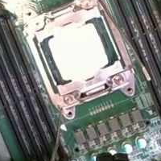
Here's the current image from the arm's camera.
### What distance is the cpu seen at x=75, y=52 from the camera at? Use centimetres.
Estimated at 26.8 cm.

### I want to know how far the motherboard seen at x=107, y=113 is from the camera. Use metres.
That's 0.278 m.

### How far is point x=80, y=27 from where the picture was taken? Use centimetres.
26.6 cm, roughly.

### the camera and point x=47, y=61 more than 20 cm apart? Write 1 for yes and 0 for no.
1

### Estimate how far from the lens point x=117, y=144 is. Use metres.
Point x=117, y=144 sits about 0.279 m away.

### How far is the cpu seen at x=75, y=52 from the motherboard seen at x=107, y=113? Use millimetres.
Roughly 60 mm.

